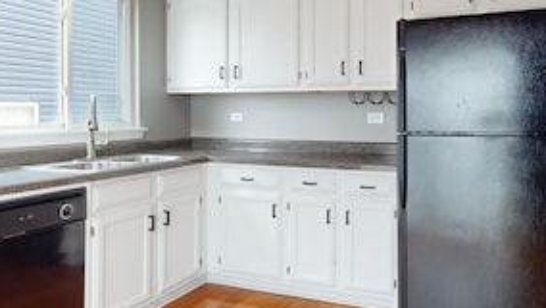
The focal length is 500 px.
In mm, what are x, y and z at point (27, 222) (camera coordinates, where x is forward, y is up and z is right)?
(2352, -301, -1051)

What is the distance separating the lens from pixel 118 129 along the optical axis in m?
3.74

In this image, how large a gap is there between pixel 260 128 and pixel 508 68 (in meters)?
2.12

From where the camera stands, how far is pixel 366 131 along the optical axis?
12.2 ft

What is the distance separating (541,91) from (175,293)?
2.54 meters

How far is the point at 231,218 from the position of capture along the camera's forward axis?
11.8 ft

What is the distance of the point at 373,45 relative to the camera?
3.34 metres

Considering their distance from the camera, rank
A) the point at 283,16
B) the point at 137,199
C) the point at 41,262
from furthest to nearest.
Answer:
the point at 283,16 > the point at 137,199 > the point at 41,262

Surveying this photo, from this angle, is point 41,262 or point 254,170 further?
point 254,170

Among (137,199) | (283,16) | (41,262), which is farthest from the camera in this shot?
(283,16)

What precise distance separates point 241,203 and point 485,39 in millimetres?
1906

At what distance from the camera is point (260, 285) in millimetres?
3531

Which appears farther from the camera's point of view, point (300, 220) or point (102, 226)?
point (300, 220)

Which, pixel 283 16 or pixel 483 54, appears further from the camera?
pixel 283 16

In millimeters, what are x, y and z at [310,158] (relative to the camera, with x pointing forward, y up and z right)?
(3525, -35, 282)

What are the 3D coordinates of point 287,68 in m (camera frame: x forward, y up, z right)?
(3.65, 0.61, 0.13)

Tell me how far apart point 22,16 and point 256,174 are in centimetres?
166

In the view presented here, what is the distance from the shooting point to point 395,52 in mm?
3259

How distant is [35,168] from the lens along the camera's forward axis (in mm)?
2973

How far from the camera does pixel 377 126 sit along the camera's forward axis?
369 centimetres

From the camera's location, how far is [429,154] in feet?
8.91

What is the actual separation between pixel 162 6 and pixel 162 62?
1.44 feet

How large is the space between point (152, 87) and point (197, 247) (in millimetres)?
1332
